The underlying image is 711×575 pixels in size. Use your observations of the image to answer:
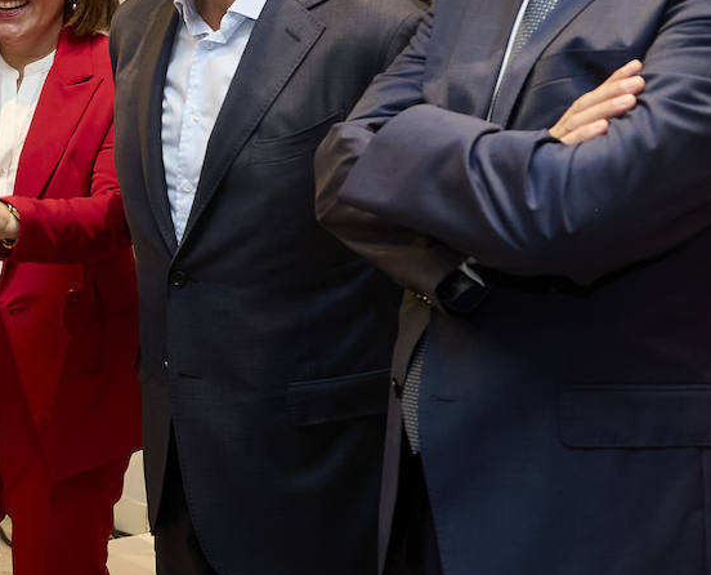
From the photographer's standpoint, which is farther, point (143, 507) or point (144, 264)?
point (143, 507)

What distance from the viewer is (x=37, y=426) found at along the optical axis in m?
2.64

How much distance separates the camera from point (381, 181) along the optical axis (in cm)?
168

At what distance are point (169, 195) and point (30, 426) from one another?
62 cm

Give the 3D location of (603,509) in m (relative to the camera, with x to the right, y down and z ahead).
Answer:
(0.24, 0.22, 1.58)

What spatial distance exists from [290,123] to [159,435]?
508mm

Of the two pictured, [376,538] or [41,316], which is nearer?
[376,538]

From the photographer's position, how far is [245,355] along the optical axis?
2.19 metres

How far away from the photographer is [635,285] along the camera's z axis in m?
1.60

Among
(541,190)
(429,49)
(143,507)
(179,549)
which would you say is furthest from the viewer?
(143,507)

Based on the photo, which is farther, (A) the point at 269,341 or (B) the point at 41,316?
(B) the point at 41,316

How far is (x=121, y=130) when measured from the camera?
2.33 meters

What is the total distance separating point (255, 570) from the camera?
221 cm

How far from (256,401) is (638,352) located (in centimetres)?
75

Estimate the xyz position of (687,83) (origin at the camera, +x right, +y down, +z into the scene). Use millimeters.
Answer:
(313, -195, 1518)

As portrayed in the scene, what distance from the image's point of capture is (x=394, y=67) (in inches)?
75.8

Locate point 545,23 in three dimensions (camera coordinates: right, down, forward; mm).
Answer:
(203, -285, 1700)

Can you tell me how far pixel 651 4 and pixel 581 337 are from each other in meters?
0.34

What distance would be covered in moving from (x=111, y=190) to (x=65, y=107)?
7.3 inches

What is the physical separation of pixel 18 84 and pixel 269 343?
91cm

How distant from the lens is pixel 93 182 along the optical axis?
269cm

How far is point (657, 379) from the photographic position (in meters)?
1.57

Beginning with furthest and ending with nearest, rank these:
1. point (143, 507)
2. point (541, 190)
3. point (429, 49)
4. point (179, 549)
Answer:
point (143, 507) > point (179, 549) > point (429, 49) > point (541, 190)
